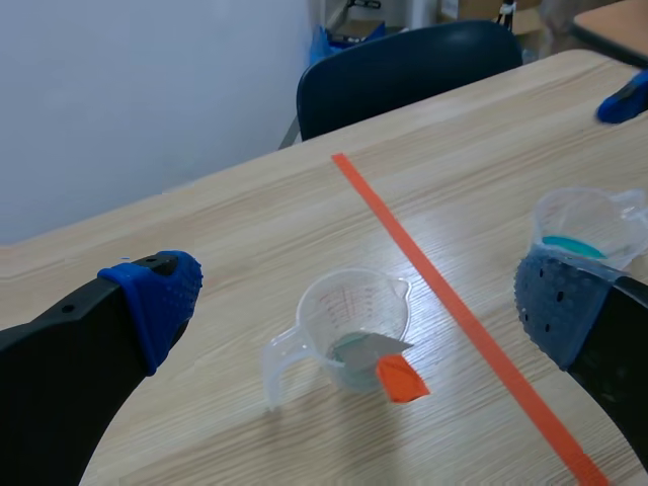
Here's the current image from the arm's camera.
<question>Tell me by how much the point at <296, 31> is farther from the camera than the point at <73, 449>.
a: 89.3 cm
b: 44.5 cm
c: 22.2 cm
d: 179.3 cm</question>
<answer>d</answer>
<question>Estimate the true distance between the point at <418, 231> and the point at <154, 72>.
a: 43.1 cm
b: 175.9 cm
c: 87.1 cm</question>
<answer>c</answer>
<question>Estimate how far the point at <565, 150> lies from the point at <505, 294> in the physical scene.
a: 8.6 cm
b: 27.4 cm
c: 15.4 cm</question>
<answer>b</answer>
<question>In this picture, how far from the camera is the point at <154, 72>?
a: 100.4 cm
b: 63.9 cm
c: 40.6 cm
d: 158.0 cm</question>
<answer>a</answer>
<question>Let me know the depth of the point at <29, 359>.
a: 23.5 cm
b: 3.4 cm
c: 12.3 cm
d: 6.4 cm</question>
<answer>d</answer>
<question>Depth of the point at <418, 231> from the viewer?
a: 27.6 cm
b: 48.9 cm
c: 153.1 cm
d: 86.5 cm</question>
<answer>b</answer>
<question>Report the depth value at the point at <505, 294>.
a: 41.4 cm
b: 22.7 cm</question>
<answer>a</answer>
